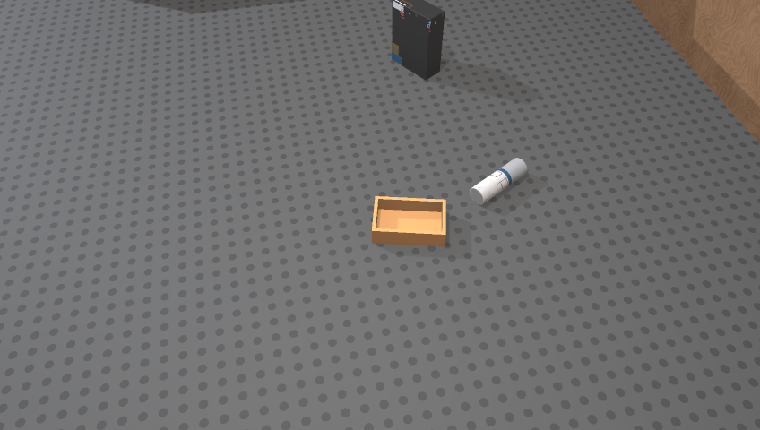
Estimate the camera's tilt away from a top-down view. Approximately 40 deg
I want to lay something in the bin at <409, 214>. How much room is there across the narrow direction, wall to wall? Approximately 39 mm
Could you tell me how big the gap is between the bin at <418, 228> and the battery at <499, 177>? Approximately 34 mm
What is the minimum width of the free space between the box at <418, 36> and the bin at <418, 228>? Approximately 223 mm
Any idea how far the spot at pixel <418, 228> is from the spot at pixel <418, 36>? Approximately 268 mm
